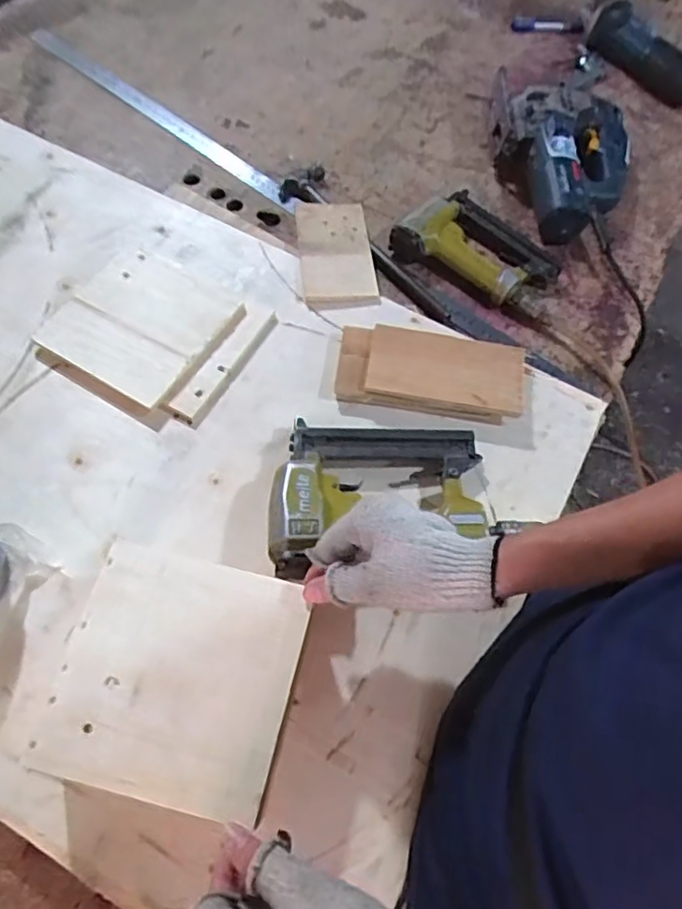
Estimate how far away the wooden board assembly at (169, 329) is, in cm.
71.3
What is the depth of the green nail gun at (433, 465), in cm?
60.9
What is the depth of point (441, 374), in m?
0.687
